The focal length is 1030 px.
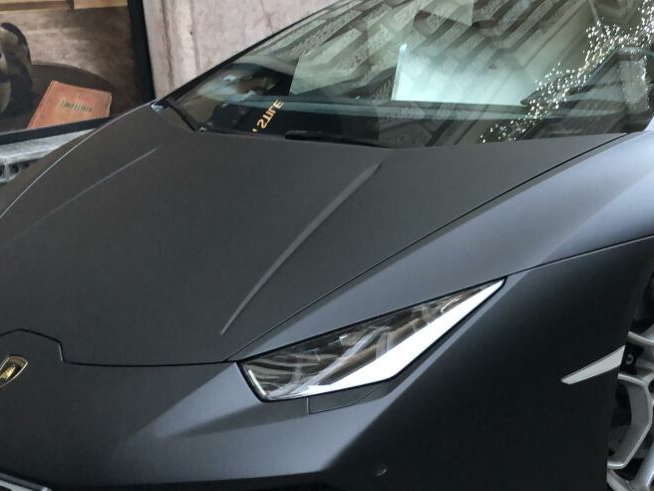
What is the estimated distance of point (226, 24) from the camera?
661cm

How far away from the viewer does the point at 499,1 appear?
2.71 metres

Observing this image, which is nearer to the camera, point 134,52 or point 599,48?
point 599,48

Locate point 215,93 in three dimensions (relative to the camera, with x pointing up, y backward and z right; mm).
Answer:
(413, -2892, -298)

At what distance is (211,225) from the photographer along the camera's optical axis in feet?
6.75

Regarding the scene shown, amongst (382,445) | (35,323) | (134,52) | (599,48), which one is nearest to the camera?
(382,445)

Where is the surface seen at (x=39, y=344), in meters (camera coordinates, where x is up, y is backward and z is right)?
(-0.18, -1.87, -0.50)

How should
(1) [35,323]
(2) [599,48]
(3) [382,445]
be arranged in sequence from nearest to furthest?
1. (3) [382,445]
2. (1) [35,323]
3. (2) [599,48]

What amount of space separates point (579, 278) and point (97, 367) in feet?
2.75

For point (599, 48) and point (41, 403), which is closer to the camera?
point (41, 403)

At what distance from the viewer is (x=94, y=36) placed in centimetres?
659

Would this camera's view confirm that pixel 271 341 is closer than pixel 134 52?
Yes

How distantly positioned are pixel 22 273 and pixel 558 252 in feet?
3.45

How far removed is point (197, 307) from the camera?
1803 mm

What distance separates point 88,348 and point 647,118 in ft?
3.99

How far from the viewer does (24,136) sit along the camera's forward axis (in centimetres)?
618

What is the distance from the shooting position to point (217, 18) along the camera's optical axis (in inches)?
259

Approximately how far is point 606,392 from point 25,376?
102cm

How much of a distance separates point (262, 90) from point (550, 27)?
0.78 metres

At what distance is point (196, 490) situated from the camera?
1611 millimetres

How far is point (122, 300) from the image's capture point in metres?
1.89

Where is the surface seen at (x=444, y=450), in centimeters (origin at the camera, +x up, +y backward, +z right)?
(-33, -165, 19)

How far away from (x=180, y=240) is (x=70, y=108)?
184 inches
